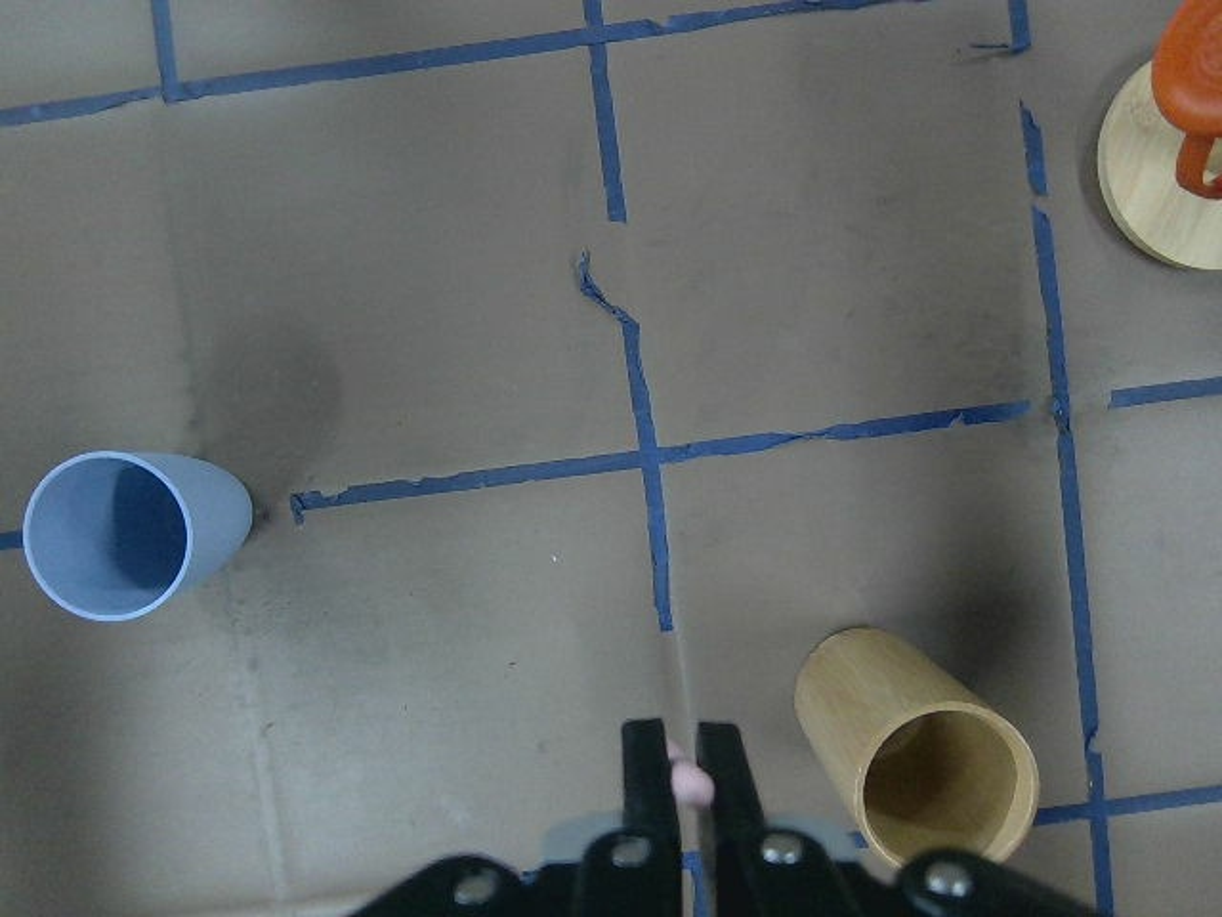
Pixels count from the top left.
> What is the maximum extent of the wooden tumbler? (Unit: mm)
140
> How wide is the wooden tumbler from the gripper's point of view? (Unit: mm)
77
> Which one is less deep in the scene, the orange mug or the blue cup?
orange mug
